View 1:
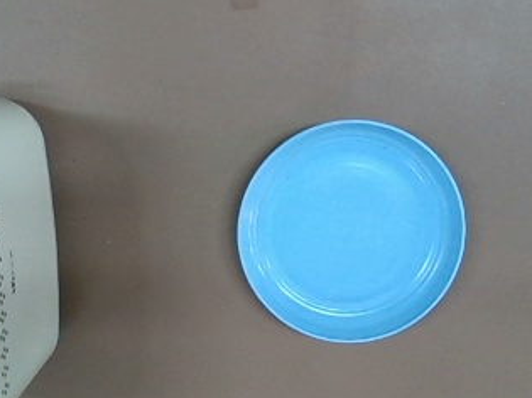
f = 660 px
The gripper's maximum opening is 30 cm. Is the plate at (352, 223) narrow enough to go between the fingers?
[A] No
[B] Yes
[B] Yes
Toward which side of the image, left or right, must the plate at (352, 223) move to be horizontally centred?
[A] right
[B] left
[B] left
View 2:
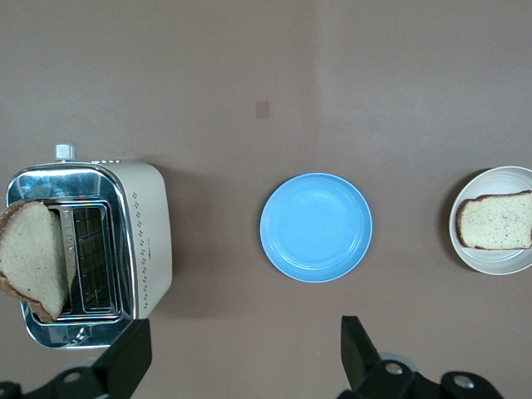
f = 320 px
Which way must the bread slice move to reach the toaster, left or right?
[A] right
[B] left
[B] left
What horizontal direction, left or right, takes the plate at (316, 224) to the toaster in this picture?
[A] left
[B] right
[A] left
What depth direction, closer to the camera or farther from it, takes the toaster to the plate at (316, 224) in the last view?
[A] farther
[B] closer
[A] farther
